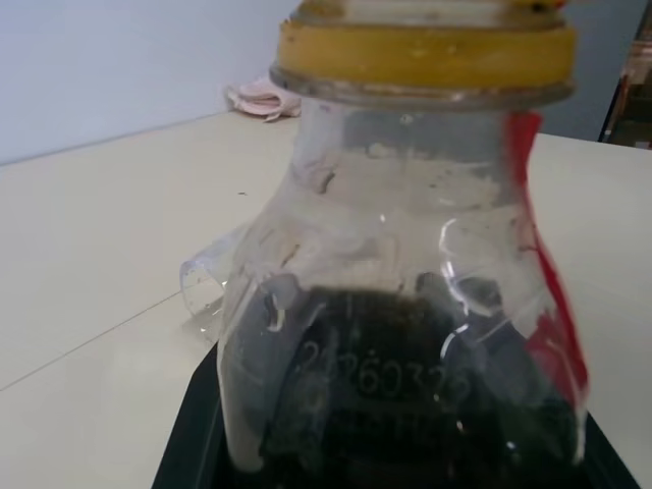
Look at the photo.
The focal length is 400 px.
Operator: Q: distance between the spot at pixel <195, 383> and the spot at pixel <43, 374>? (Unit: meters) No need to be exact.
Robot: 0.20 meters
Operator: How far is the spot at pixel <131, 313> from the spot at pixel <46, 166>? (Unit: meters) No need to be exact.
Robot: 0.35 meters
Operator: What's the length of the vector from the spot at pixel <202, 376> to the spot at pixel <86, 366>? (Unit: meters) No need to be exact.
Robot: 0.19 meters
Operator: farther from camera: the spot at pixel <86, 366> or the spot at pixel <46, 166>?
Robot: The spot at pixel <46, 166>
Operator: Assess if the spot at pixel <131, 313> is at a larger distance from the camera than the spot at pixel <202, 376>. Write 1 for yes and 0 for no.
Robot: 1
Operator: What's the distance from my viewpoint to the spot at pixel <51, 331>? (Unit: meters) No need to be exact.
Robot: 0.24 meters
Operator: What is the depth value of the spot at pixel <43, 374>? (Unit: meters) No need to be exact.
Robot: 0.21 meters
